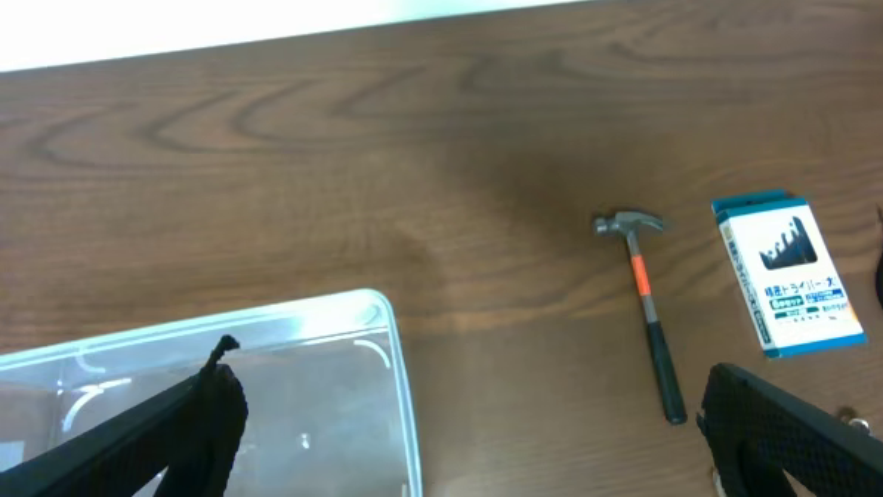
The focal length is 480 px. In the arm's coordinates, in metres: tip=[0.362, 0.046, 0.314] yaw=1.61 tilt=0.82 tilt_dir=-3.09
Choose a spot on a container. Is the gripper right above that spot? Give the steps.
Container: at (317, 361)
Spot straight below the gripper: (477, 422)
Error right in the picture ≈ -0.138 m
Error up in the picture ≈ 0.047 m
Picture right, in the arm's axes = (cos(yaw), sin(yaw)) = (cos(1.61), sin(1.61)) = (-0.039, 0.999)
Picture up, in the arm's axes = (-sin(yaw), cos(yaw)) = (-0.999, -0.039)
Move = error right * picture right + error up * picture up = -0.138 * (-0.039, 0.999) + 0.047 * (-0.999, -0.039) = (-0.042, -0.140) m
Goal = tip + move = (0.362, 0.046) + (-0.042, -0.140) = (0.320, -0.094) m
Length of the move = sqrt((-0.042)^2 + (-0.140)^2) = 0.146 m
Lined up (within 0.02 m)? 0.146 >= 0.02, so no
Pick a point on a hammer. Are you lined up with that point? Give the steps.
Hammer: at (623, 224)
Spot straight below the gripper: (477, 422)
Error right in the picture ≈ 0.134 m
Error up in the picture ≈ 0.170 m
Picture right, in the arm's axes = (cos(yaw), sin(yaw)) = (cos(1.61), sin(1.61)) = (-0.039, 0.999)
Picture up, in the arm's axes = (-sin(yaw), cos(yaw)) = (-0.999, -0.039)
Move = error right * picture right + error up * picture up = 0.134 * (-0.039, 0.999) + 0.170 * (-0.999, -0.039) = (-0.175, 0.127) m
Goal = tip + move = (0.362, 0.046) + (-0.175, 0.127) = (0.187, 0.173) m
Length of the move = sqrt((-0.175)^2 + 0.127^2) = 0.216 m
Lined up (within 0.02 m)? 0.216 >= 0.02, so no
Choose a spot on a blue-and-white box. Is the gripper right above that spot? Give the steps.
Blue-and-white box: at (803, 317)
Spot straight below the gripper: (477, 422)
Error right in the picture ≈ 0.272 m
Error up in the picture ≈ 0.081 m
Picture right, in the arm's axes = (cos(yaw), sin(yaw)) = (cos(1.61), sin(1.61)) = (-0.039, 0.999)
Picture up, in the arm's axes = (-sin(yaw), cos(yaw)) = (-0.999, -0.039)
Move = error right * picture right + error up * picture up = 0.272 * (-0.039, 0.999) + 0.081 * (-0.999, -0.039) = (-0.092, 0.269) m
Goal = tip + move = (0.362, 0.046) + (-0.092, 0.269) = (0.270, 0.315) m
Length of the move = sqrt((-0.092)^2 + 0.269^2) = 0.284 m
Lined up (within 0.02 m)? 0.284 >= 0.02, so no
